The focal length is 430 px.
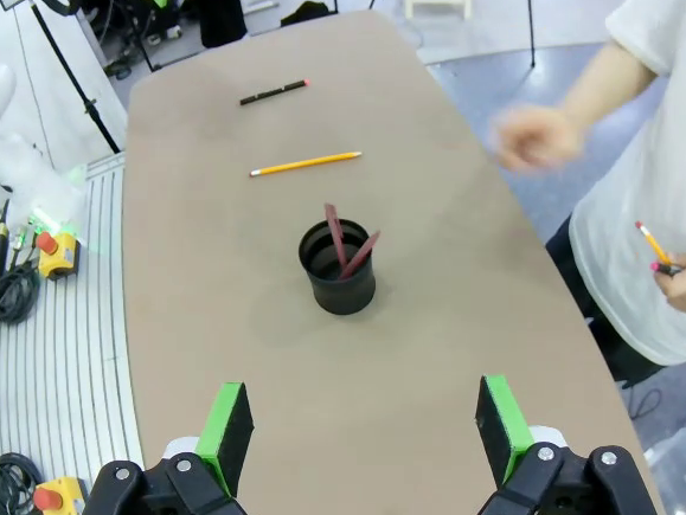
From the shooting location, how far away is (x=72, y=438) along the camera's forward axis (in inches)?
24.41

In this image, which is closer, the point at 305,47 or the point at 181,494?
the point at 181,494

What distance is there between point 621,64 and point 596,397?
42.9 centimetres

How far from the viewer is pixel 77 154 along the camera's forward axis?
1696 millimetres

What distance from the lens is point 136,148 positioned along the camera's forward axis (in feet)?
2.455

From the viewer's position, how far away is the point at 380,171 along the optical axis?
65.2 cm

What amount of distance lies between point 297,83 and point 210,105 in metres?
0.176

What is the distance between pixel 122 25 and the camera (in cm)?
277.6

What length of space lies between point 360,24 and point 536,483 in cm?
98.0

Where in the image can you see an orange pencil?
(653, 243)

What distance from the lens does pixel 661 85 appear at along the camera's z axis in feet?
6.766

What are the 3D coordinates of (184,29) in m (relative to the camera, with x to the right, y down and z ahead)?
(-1.211, -1.732, 2.791)

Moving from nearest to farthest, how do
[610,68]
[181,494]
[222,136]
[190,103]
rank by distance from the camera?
[181,494], [610,68], [222,136], [190,103]

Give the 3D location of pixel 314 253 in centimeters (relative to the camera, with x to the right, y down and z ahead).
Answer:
(-3.4, -0.4, 51.8)

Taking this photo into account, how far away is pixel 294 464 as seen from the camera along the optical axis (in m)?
0.458

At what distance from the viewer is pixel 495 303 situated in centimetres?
52.9

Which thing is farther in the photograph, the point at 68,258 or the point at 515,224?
the point at 68,258

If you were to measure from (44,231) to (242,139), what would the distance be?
51.2 centimetres
